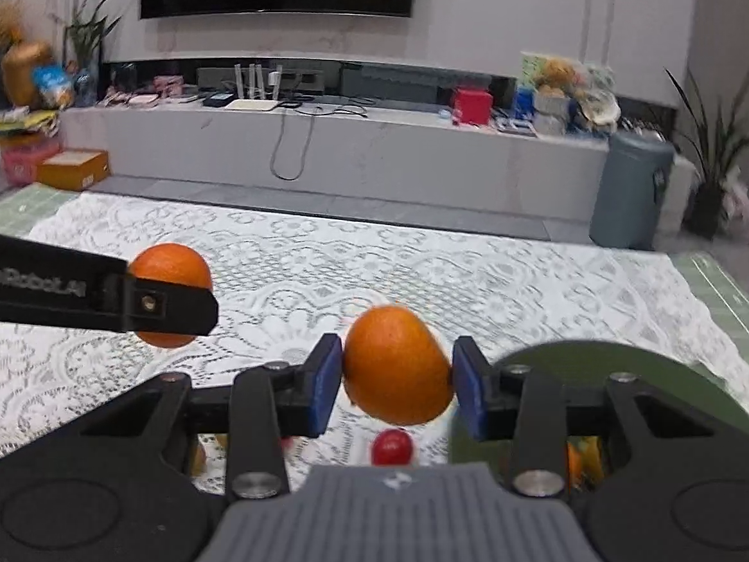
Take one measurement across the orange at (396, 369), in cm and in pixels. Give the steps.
Actual size ~ 3.7 cm
Edge pixels: (389, 305), (403, 425)
Size in pixels = sqrt((403 - 389)**2 + (425 - 305)**2) = 121 px
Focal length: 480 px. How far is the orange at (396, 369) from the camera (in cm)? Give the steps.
Distance = focal length * actual size / size in pixels = 480 * 3.7 / 121 = 14.7 cm
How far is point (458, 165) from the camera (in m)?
1.772
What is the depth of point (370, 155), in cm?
178.8
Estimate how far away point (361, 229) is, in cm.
62.6
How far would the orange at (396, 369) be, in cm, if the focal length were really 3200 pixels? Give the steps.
Distance = focal length * actual size / size in pixels = 3200 * 3.7 / 121 = 97.9 cm
